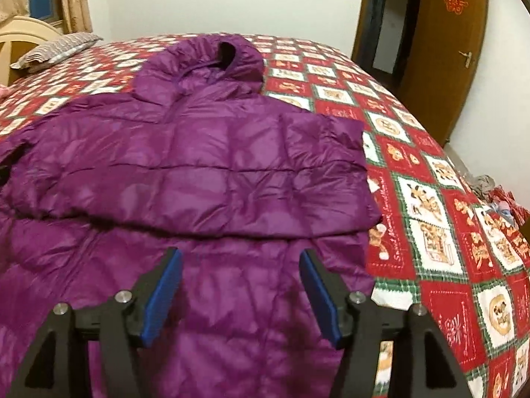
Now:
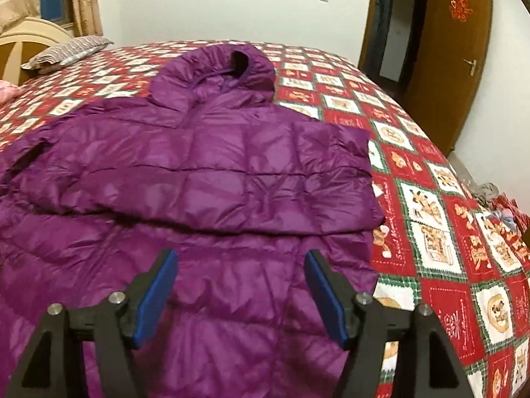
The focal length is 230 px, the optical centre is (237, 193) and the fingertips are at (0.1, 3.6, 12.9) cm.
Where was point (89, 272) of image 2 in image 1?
[65, 279]
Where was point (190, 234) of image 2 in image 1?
[168, 238]
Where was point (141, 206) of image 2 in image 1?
[116, 208]
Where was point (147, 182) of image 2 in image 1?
[126, 182]
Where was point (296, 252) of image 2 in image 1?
[283, 257]
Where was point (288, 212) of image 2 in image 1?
[274, 213]
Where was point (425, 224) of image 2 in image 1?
[424, 221]
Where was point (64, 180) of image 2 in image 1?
[43, 183]
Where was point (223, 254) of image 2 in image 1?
[203, 260]
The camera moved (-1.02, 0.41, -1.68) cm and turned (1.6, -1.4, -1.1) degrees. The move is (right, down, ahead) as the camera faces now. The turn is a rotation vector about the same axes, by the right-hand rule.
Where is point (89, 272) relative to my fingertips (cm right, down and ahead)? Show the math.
In image 1: (65, 279)
Lens distortion: too large to triangulate
Estimated depth ≈ 14.0 cm
Right of the camera ≈ -11.3 cm
Down from the camera ≈ 6.0 cm
Offset = (right, down, depth) - fingertips = (-11.3, 6.0, 14.0) - (0.1, 3.6, 12.9) = (-11.4, 2.4, 1.1) cm
Would closing now pinch that exact spot? no
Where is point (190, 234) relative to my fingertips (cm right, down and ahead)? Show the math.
In image 1: (168, 238)
Lens distortion: too large to triangulate
Estimated depth ≈ 18.2 cm
Right of the camera ≈ -3.9 cm
Down from the camera ≈ 3.3 cm
Offset = (right, down, depth) - fingertips = (-3.9, 3.3, 18.2) - (0.1, 3.6, 12.9) = (-4.0, -0.3, 5.3) cm
Would closing now pinch that exact spot? no
